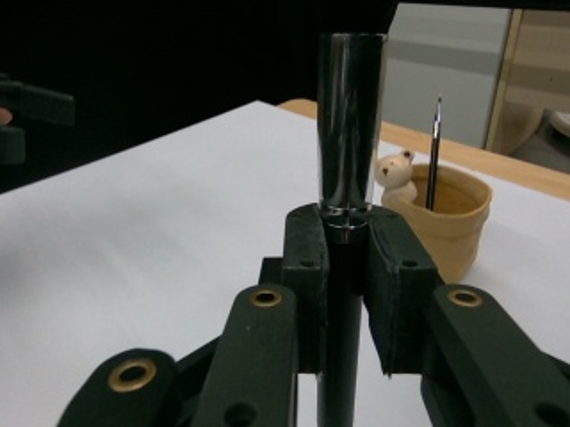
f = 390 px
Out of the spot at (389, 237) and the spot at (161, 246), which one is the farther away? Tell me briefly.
The spot at (161, 246) sits farther back.

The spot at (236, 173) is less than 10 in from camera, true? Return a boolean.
False

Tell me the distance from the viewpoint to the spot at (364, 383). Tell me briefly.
It's 9.6 in away.

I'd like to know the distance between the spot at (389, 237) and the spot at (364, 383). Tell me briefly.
approx 7.5 in

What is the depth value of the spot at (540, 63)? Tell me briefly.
That's 48.4 in.

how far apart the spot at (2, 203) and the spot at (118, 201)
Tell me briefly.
Looks like 5.7 in.

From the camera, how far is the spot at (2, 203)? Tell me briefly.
Roughly 18.8 in from the viewpoint.

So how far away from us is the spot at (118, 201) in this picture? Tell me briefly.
I'd say 18.0 in.

